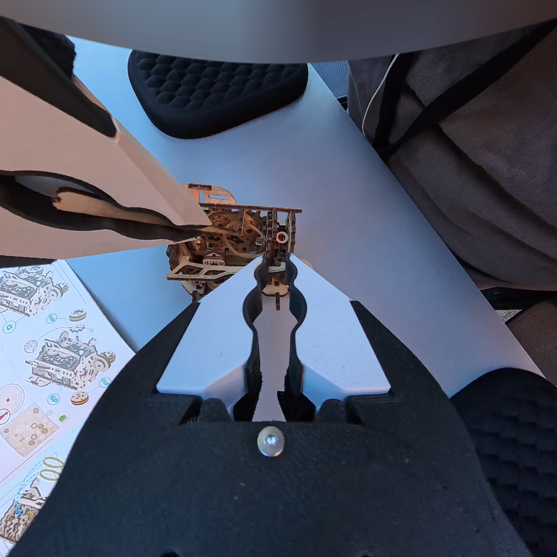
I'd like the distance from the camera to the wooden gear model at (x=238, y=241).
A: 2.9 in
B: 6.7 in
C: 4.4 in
B
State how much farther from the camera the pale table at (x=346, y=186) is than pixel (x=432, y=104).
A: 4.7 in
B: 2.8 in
B
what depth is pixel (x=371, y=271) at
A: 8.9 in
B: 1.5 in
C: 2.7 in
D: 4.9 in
A
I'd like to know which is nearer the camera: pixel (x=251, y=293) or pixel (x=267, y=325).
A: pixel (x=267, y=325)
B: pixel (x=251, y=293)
B
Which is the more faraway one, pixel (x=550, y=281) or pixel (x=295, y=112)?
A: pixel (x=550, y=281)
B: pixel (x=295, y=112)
B
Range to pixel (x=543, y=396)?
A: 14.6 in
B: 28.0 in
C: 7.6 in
C
